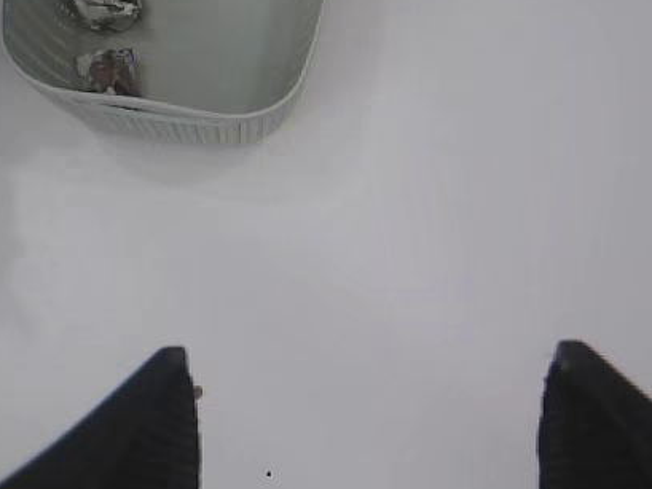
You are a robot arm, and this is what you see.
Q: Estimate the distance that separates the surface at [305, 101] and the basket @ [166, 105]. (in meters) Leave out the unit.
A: 0.126
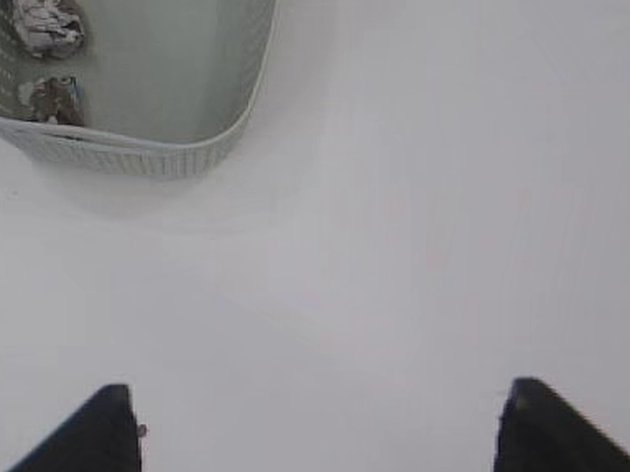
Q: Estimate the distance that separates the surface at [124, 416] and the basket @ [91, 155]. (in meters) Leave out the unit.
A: 0.319
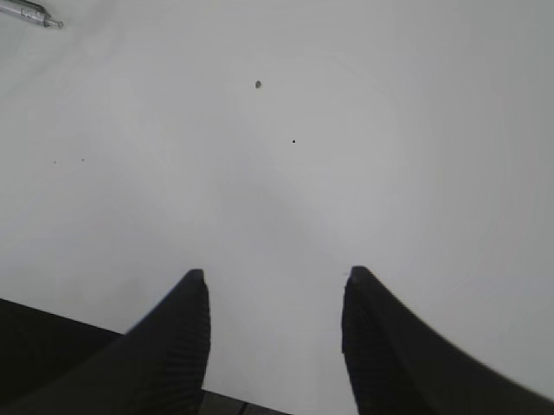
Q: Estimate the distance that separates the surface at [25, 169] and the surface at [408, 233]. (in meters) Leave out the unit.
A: 0.326
